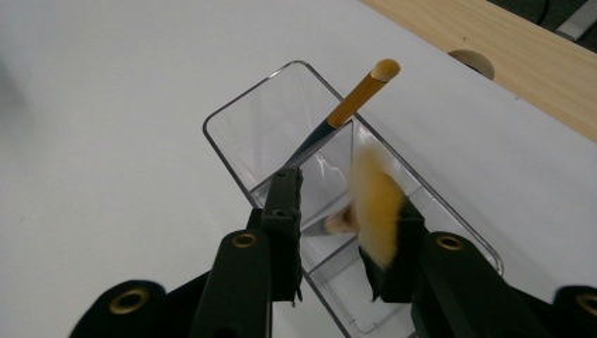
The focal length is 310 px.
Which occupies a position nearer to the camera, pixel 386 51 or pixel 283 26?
pixel 386 51

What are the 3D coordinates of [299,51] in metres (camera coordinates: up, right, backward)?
(0.111, 0.001, -0.289)

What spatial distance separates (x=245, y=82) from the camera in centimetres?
28.5

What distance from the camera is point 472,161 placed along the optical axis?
22.5cm

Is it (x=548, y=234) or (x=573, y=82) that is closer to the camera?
(x=548, y=234)

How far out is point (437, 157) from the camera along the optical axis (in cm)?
23.0

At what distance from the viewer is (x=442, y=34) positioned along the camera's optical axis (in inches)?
11.82

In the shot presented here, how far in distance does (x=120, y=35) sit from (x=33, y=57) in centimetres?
11.0

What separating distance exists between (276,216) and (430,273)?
0.04 metres

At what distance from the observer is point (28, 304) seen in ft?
0.78

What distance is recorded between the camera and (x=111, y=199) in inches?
10.25

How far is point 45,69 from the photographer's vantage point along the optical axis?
341 millimetres

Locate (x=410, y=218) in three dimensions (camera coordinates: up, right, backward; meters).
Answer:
(-0.012, 0.027, -0.074)

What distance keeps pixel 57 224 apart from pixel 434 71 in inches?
13.71

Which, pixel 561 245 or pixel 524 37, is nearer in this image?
pixel 561 245

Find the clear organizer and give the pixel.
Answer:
(247, 119)

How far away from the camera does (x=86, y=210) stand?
26.0cm

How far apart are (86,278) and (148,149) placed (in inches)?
4.45
